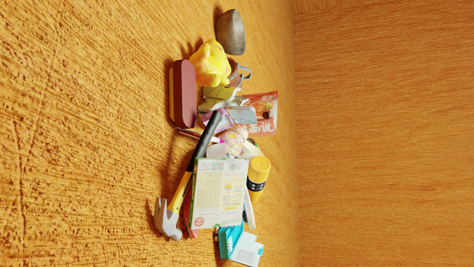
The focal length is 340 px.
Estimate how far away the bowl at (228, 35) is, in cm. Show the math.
Edges: (227, 10), (235, 55)
True size across the view ≈ 16.5 cm
Size in pixels = √((235 - 227)² + (55 - 10)²) = 46 px
Depth = focal length × true size / size in pixels = 340 × 16.5 / 46 = 122.0 cm
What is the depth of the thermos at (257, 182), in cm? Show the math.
Edges: (261, 155), (253, 203)
True size across the view ≈ 18.5 cm
Size in pixels = √((261 - 253)² + (203 - 155)²) = 49 px
Depth = focal length × true size / size in pixels = 340 × 18.5 / 49 = 128.4 cm
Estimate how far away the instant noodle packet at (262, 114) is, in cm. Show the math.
Edges: (257, 93), (257, 136)
True size across the view ≈ 17.1 cm
Size in pixels = 136 - 93 = 43 px
Depth = focal length × true size / size in pixels = 340 × 17.1 / 43 = 135.2 cm
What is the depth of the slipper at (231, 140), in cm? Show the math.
Edges: (224, 146), (248, 133)
True size across the view ≈ 9.3 cm
Size in pixels = √((248 - 224)² + (146 - 133)²) = 27 px
Depth = focal length × true size / size in pixels = 340 × 9.3 / 27 = 117.1 cm
